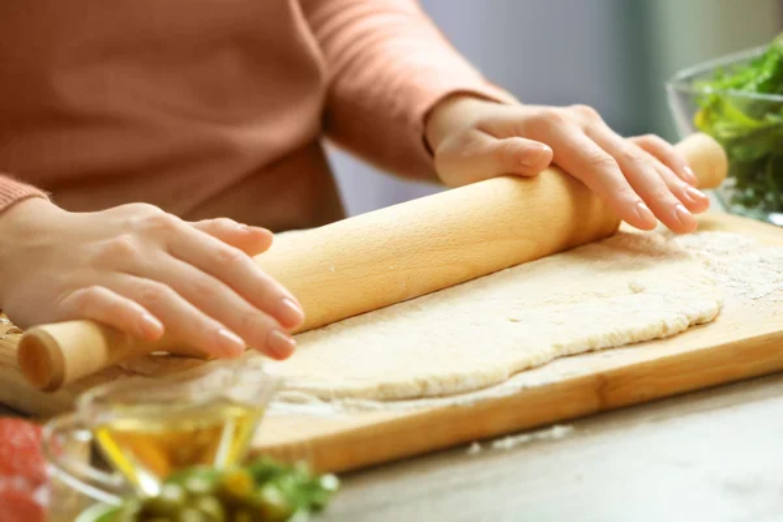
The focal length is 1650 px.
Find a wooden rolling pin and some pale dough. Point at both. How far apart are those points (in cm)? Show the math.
Wooden rolling pin: at (384, 260), depth ≈ 86.0 cm
Pale dough: at (508, 322), depth ≈ 82.1 cm
Offset in the image plane ≈ 6.9 cm
Depth offset = 86.0 - 82.1 = 3.9 cm
Distance = sqrt(offset in the image plane^2 + depth offset^2) = sqrt(6.9^2 + 3.9^2) = 7.9 cm
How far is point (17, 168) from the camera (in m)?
1.010
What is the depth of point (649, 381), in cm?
77.1
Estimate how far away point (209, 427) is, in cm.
64.5
